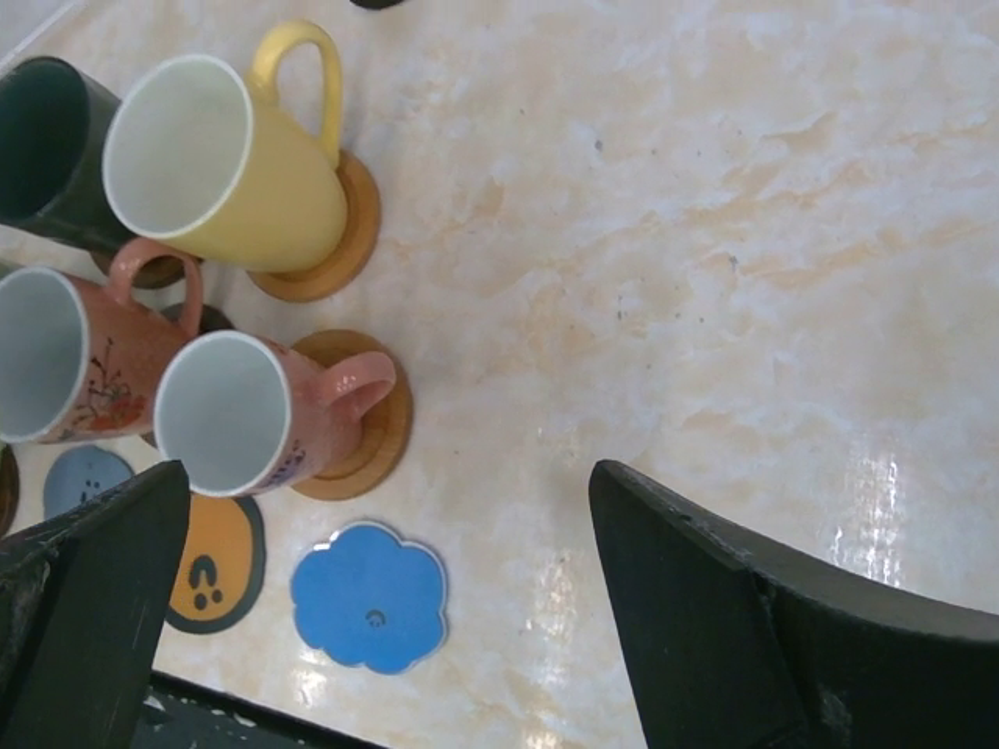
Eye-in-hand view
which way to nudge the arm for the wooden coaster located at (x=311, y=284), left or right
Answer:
left
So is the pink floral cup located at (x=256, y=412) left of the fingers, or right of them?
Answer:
left
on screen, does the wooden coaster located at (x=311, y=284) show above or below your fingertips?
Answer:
above
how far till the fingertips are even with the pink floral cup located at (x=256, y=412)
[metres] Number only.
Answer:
0.105
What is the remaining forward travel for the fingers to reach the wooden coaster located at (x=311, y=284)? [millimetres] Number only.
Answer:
197
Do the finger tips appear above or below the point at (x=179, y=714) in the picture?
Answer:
above
